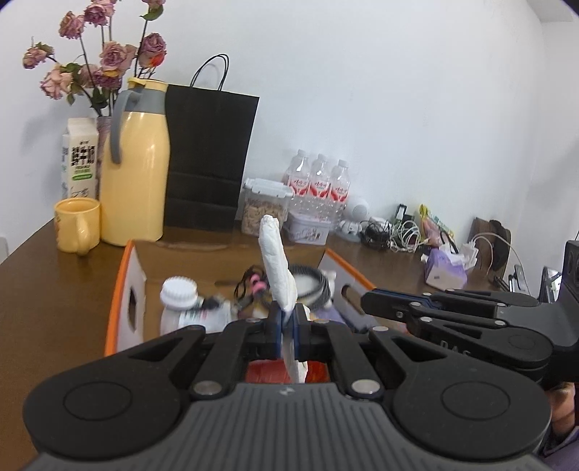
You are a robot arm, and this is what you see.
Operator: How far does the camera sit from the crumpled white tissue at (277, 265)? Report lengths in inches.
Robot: 5.4 inches
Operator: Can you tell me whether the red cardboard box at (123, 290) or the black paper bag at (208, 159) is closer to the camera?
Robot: The red cardboard box
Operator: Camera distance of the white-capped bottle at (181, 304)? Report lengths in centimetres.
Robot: 26.0 centimetres
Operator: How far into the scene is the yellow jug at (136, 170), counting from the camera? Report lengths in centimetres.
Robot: 40.9 centimetres
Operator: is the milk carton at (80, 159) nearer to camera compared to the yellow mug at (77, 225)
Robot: No
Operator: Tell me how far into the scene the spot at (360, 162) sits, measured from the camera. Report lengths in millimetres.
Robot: 791 millimetres
